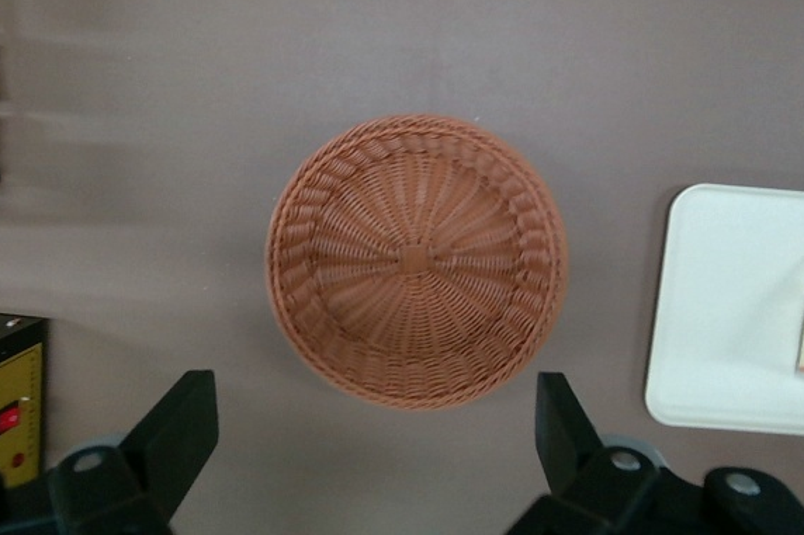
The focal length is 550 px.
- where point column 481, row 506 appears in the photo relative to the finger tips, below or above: below
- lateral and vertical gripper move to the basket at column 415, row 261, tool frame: right: 0.3 inches / down: 2.9 inches
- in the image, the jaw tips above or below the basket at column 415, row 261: below
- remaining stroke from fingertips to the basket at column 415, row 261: 15.8 inches
